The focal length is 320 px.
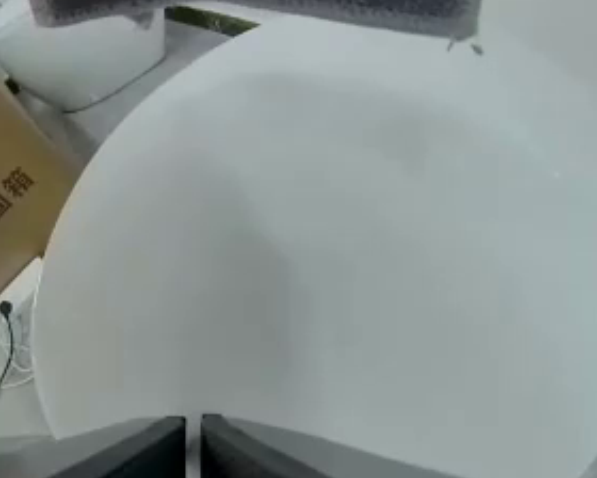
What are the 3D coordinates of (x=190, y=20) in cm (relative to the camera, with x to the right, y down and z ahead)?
(-39.4, -93.7, 117.3)

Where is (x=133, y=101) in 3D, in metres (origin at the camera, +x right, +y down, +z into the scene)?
(-0.541, -0.492, 0.966)

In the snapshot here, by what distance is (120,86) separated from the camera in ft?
3.219

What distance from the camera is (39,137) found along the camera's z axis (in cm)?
52.6

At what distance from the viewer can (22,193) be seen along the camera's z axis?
0.527 meters

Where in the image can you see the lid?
(363,242)

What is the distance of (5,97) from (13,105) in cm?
2.8

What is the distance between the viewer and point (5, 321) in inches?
21.03

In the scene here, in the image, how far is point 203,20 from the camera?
1129mm

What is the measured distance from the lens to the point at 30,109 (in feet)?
3.229

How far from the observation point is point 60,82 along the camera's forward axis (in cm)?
81.8

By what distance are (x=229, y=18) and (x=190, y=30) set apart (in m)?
0.248

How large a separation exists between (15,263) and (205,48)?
1.019 meters

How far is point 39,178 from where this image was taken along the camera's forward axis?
551 mm
